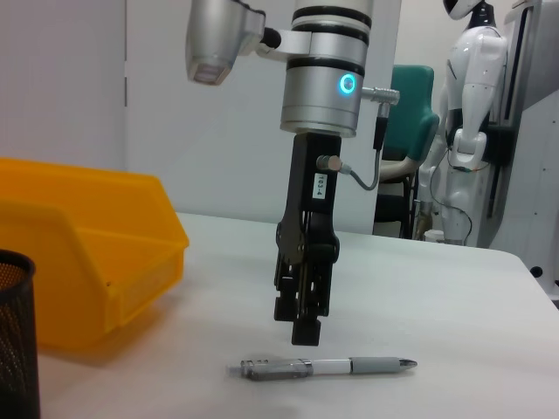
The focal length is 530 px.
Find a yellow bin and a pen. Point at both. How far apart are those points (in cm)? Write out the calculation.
Yellow bin: pixel (103, 237), depth: about 51.8 cm
Pen: pixel (266, 370), depth: about 39.8 cm
Gap across the image: about 18.5 cm
Depth gap = 51.8 - 39.8 = 12.0 cm
Straight-line distance = sqrt(gap across the image^2 + depth gap^2) = sqrt(18.5^2 + 12.0^2) = 22.1 cm
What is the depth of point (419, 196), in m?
2.385
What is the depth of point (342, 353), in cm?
44.5
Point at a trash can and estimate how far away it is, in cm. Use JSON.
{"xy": [18, 340], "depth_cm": 29.3}
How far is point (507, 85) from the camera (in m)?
1.909
